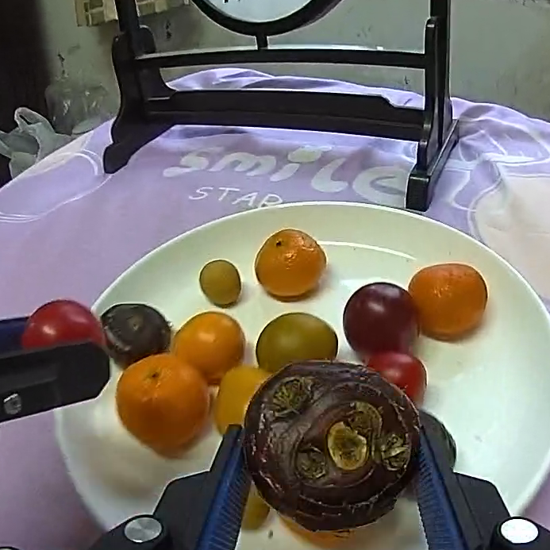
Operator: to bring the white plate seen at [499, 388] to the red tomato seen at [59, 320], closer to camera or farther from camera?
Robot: Closer
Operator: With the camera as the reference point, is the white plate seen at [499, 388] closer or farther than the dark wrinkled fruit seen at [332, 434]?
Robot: Farther
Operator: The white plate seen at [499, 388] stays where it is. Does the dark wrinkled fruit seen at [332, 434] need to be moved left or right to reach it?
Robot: Right
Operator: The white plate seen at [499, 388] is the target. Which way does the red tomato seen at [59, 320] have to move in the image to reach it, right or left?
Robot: Right
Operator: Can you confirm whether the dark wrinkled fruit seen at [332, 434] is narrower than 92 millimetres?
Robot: Yes
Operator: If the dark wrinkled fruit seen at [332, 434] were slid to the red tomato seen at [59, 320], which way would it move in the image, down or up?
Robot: Up
